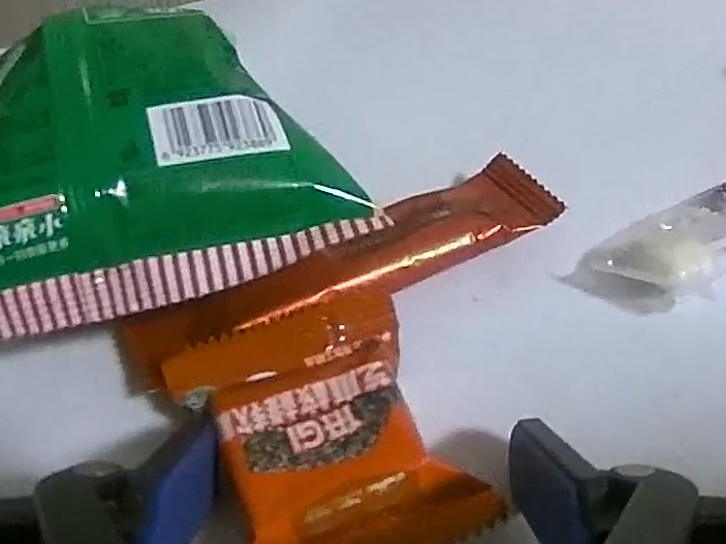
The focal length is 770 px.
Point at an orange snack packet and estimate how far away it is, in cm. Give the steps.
Location: (446, 227)
Edge pixels: (133, 364), (537, 183)
Apparent size = √((537 - 133)² + (364 - 183)²) = 443 px
Actual size ≈ 12.0 cm
Distance = focal length · actual size / apparent size = 770 · 12.0 / 443 = 20.9 cm
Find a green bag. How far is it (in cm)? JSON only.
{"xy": [131, 176], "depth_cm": 16.3}
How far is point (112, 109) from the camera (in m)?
0.171
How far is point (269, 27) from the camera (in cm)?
31.8
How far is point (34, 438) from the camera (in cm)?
17.0
